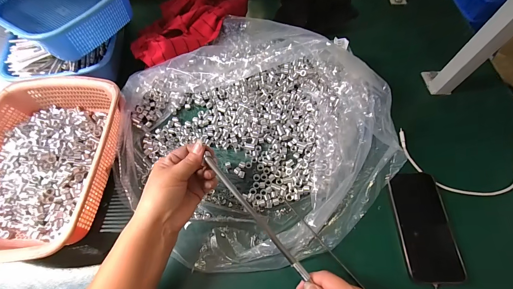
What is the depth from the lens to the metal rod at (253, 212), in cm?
32.1
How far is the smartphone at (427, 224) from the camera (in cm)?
37.1
